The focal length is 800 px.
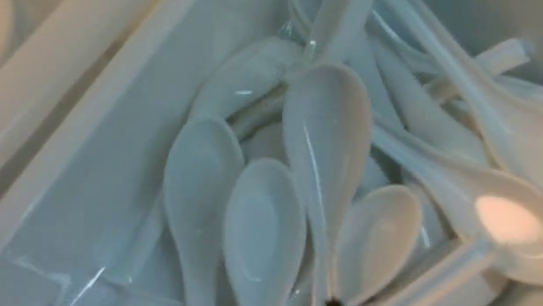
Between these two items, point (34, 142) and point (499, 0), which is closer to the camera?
point (34, 142)

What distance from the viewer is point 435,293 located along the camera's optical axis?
36.4 centimetres

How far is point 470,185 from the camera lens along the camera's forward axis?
372 mm

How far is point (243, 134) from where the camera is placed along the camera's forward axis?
0.388 m

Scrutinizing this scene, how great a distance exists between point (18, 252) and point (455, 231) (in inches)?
7.57

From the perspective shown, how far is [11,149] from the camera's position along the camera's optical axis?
28.9 centimetres

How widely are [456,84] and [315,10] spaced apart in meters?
0.080

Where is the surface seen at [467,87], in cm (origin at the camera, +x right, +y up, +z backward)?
(9.3, 3.1, -39.0)

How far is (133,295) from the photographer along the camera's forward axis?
1.280 feet

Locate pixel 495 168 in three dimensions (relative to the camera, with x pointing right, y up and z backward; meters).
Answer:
(0.102, -0.007, -0.377)

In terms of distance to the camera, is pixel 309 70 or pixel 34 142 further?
pixel 309 70

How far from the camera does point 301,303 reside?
1.204 feet

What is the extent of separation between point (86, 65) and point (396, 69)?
0.517 ft

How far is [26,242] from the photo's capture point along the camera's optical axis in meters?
0.327

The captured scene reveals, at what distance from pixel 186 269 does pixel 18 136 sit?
125 mm

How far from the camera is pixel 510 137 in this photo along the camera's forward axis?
378mm

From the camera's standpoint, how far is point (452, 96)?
39.0 cm

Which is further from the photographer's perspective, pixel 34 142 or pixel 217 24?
pixel 217 24

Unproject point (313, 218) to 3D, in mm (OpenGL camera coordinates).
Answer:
(19, -31, -373)

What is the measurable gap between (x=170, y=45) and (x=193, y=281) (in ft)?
0.375

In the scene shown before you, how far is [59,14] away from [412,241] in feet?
0.599
